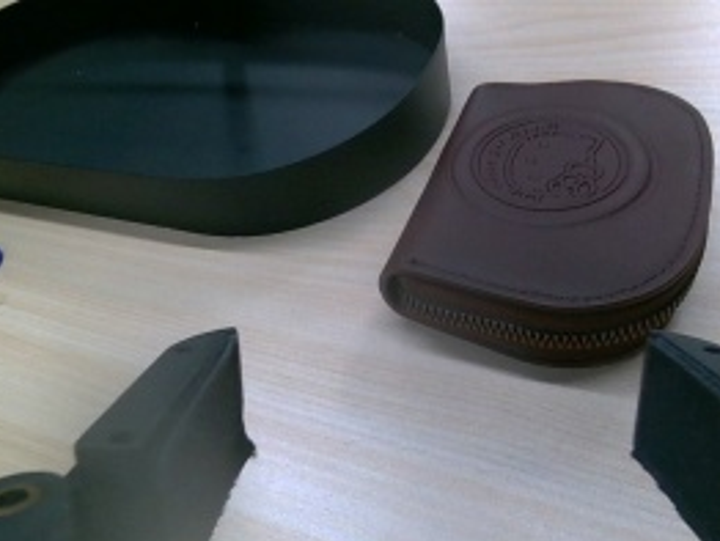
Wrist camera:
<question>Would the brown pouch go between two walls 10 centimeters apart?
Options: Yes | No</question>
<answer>Yes</answer>
